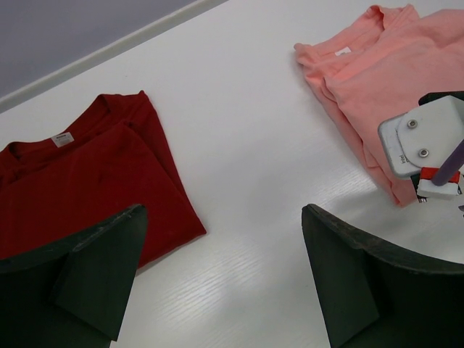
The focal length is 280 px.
Operator: Suppose a sheet of paper hides the photo's right half. Would most of the pink cloth at (x=404, y=57) be hidden?
Robot: yes
Operator: Should a centred tool travel away from or towards the left side of the frame to grab the pink cloth at (x=404, y=57)?
Robot: away from
Operator: Relative to the red shirt at (x=59, y=190), is steering to the left a move away from or toward it?
Robot: toward
